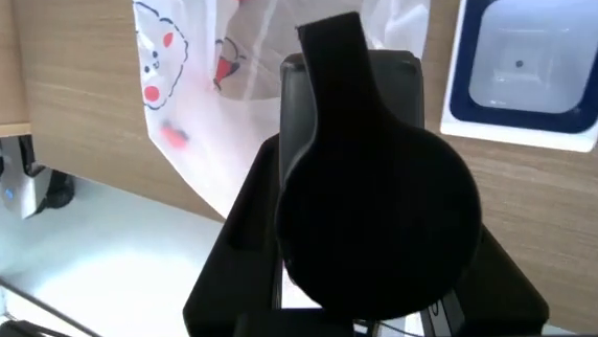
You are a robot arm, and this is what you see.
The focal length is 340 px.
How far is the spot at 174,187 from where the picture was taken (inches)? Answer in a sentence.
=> In camera coordinates, the spot at 174,187 has a depth of 17.1 in.
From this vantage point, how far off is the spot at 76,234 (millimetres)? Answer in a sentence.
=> The depth of the spot at 76,234 is 1799 mm.
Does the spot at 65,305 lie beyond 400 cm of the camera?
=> No
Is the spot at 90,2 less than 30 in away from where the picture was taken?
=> Yes
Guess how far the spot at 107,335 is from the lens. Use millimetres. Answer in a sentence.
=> The camera is separated from the spot at 107,335 by 1852 mm.
